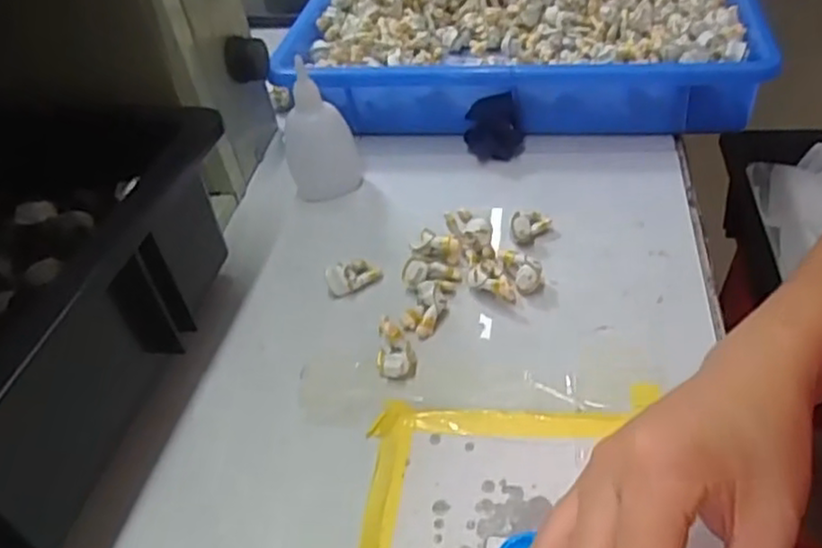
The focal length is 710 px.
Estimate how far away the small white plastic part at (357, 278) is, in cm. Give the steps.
Endpoints: (326, 284), (381, 270)
Physical size: about 3.4 cm
Size in pixels = sqrt((381 - 326)^2 + (284 - 270)^2) = 57 px
Depth = focal length * physical size / size in pixels = 710 * 3.4 / 57 = 42.4 cm
